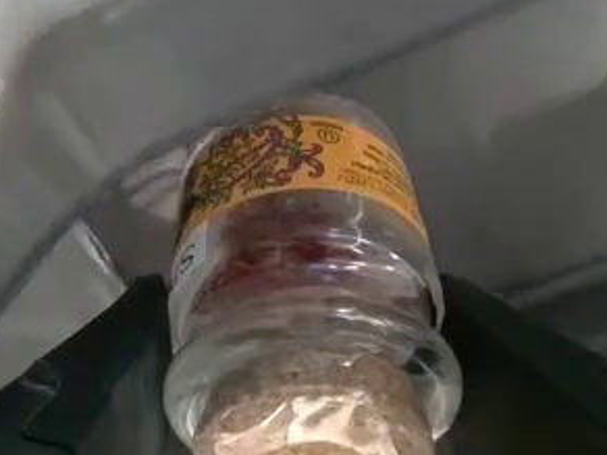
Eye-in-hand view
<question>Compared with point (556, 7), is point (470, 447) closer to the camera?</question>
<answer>Yes</answer>
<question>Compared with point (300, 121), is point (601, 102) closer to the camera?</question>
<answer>No</answer>
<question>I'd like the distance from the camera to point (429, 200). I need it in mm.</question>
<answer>169 millimetres</answer>
